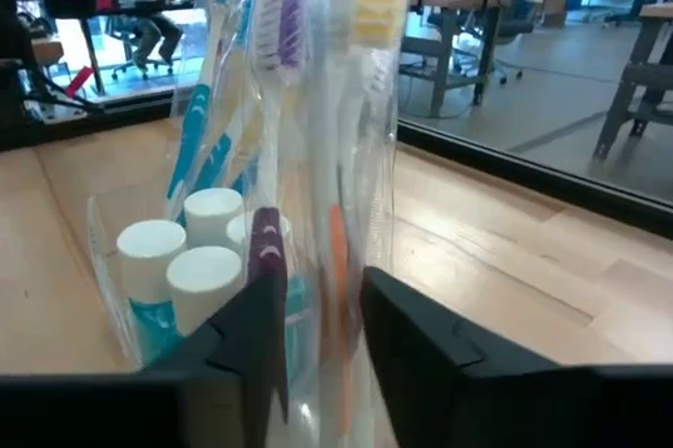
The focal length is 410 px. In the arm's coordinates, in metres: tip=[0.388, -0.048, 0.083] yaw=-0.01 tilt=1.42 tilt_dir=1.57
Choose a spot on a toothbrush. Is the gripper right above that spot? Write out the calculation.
Toothbrush: at (194, 123)
Going straight down, the gripper lands at: (328, 287)
Gap right in the image ≈ -0.052 m
Gap up in the image ≈ 0.098 m
Image right, in the arm's axes = (cos(yaw), sin(yaw)) = (cos(-0.01), sin(-0.01)) = (1.000, -0.010)
Image up, in the arm's axes = (-sin(yaw), cos(yaw)) = (0.010, 1.000)
Move = gap right * image right + gap up * image up = -0.052 * (1.000, -0.010) + 0.098 * (0.010, 1.000) = (-0.051, 0.099) m
New position = tip + move = (0.388, -0.048) + (-0.051, 0.099) = (0.337, 0.051) m
Distance to move = sqrt((-0.051)^2 + 0.099^2) = 0.111 m
Lined up (within 0.02 m)? 0.111 >= 0.02, so no
